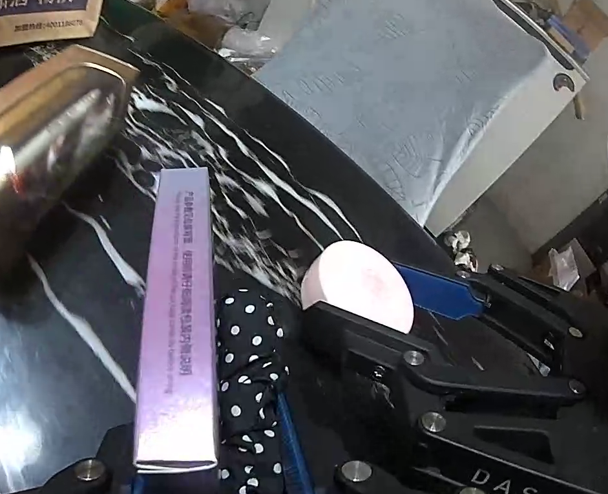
The point at [427, 238] is how far from the point at [86, 213], in centimeters? 21.0 cm
The point at [544, 203] is how far from the point at [194, 4], in centimeters? 222.1 cm
The point at [293, 264] is how far from the point at [141, 64], in centimeters? 17.4 cm
Please report the distance between the lens and the point at [293, 264]. (in centimeters) 18.5 cm
Find the depth of the point at [544, 203]. (in centimeters) 215.7 cm
From the camera, how far is the point at [141, 64], in centimeters? 23.3 cm
please estimate depth for the point at [427, 238]
(in centimeters) 26.4 cm
More than 23 cm between the camera and the point at [86, 213]? (yes/no) no
